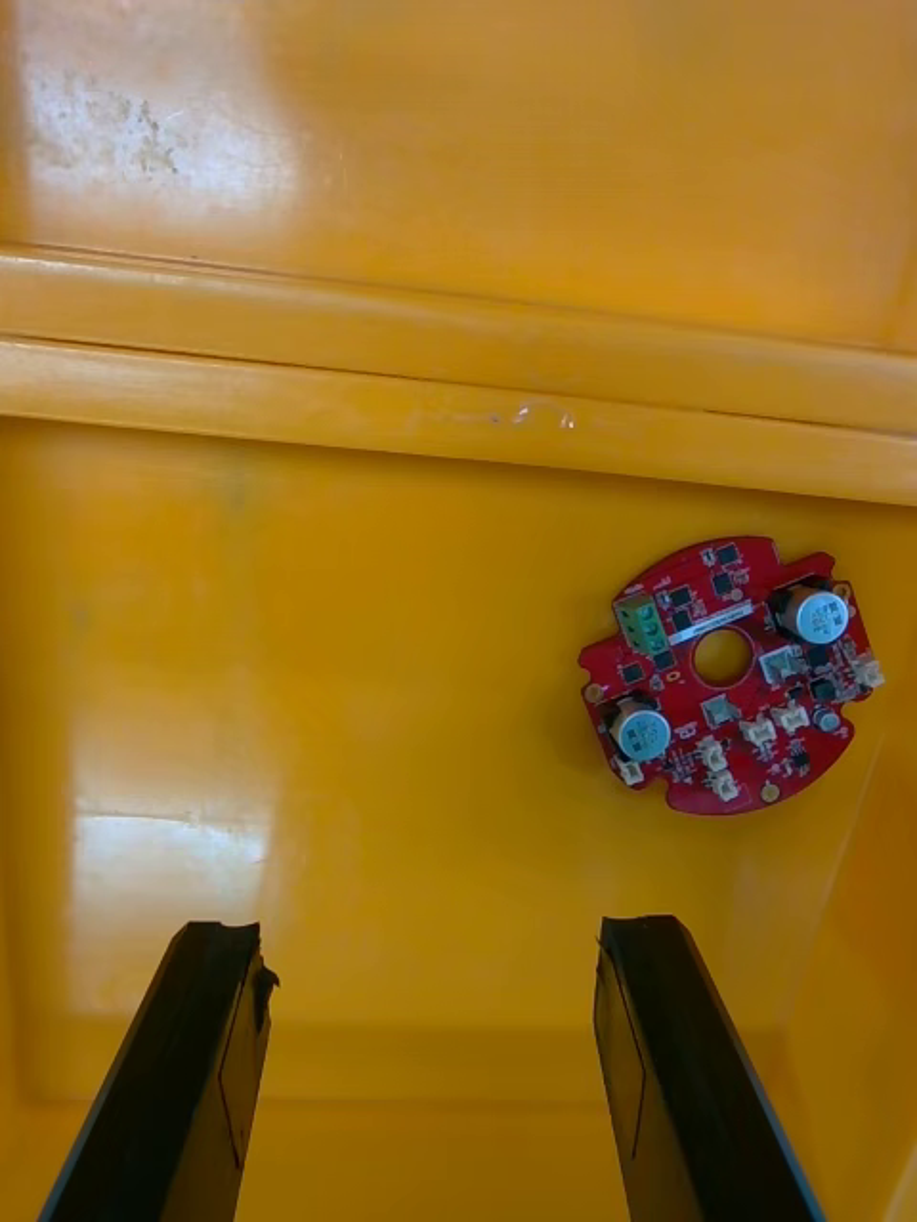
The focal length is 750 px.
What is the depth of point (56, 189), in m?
0.19
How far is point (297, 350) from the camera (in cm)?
14.6
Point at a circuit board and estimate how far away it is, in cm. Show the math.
Position in the image: (807, 646)
Opposite edges: (592, 724), (864, 628)
Span in the image = √((864 − 592)² + (724 − 628)²) = 288 px
True span ≈ 9.0 cm
Depth = focal length × true span ÷ span in the image = 750 × 9.0 ÷ 288 = 23.4 cm
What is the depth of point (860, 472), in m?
0.16
